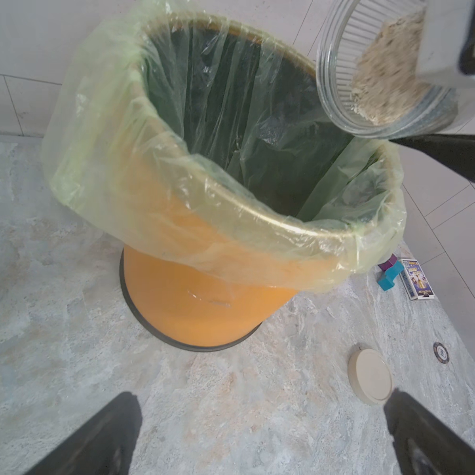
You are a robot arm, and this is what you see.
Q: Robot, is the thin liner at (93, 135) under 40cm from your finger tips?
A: Yep.
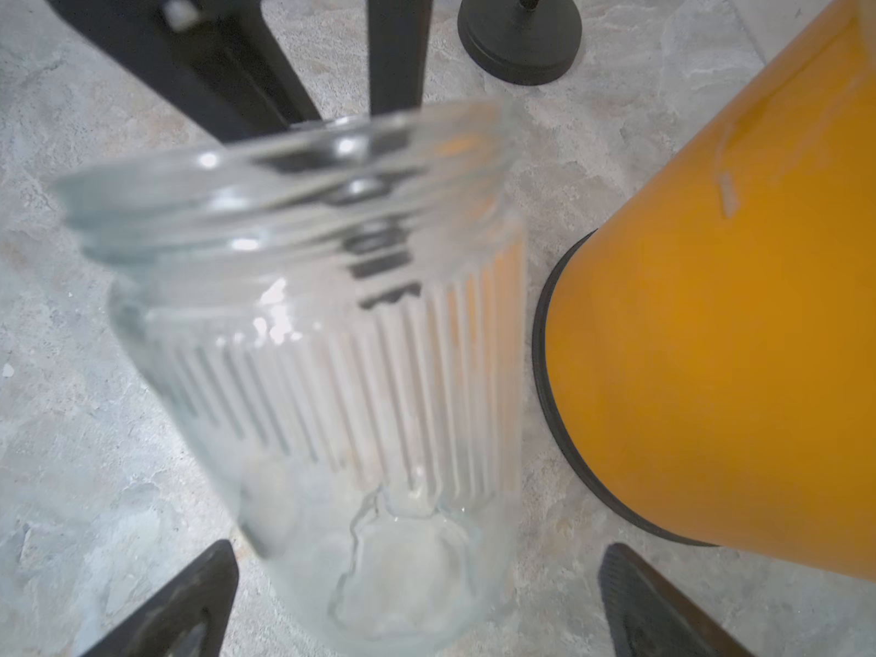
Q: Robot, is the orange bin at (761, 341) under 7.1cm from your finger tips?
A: Nope.
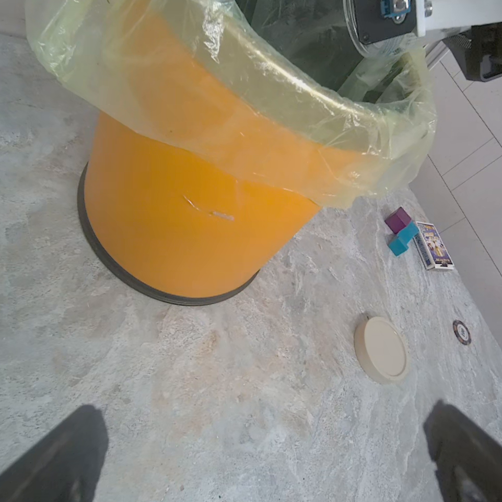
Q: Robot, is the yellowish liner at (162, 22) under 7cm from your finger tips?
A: Nope.
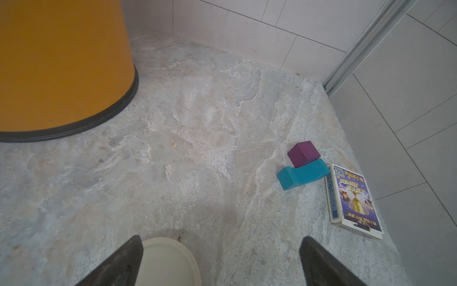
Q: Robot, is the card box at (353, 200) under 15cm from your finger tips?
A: Nope.
